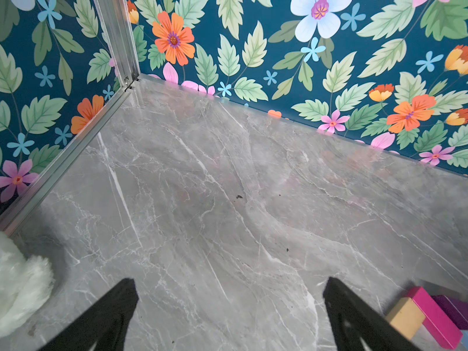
From the wrist cam's point of view, where is the tan block at pixel x=405, y=317 relative to the gripper's aim, horizontally and vertically? Round it.
right by 22cm, down by 18cm

distance from camera to the tan block at pixel x=405, y=317? Round it.
~25cm

